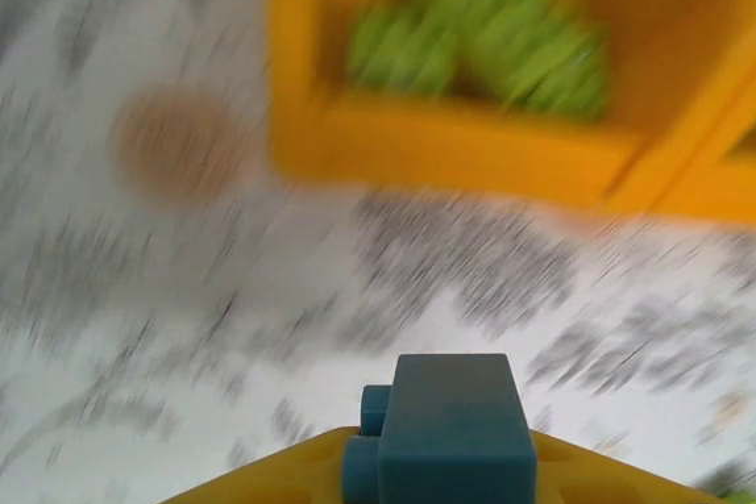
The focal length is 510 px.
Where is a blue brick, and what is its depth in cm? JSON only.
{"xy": [455, 458], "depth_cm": 6.5}
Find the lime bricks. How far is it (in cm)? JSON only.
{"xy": [487, 41], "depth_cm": 15.7}
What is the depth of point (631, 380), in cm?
20.3
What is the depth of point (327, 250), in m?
0.18
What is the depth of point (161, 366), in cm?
16.4
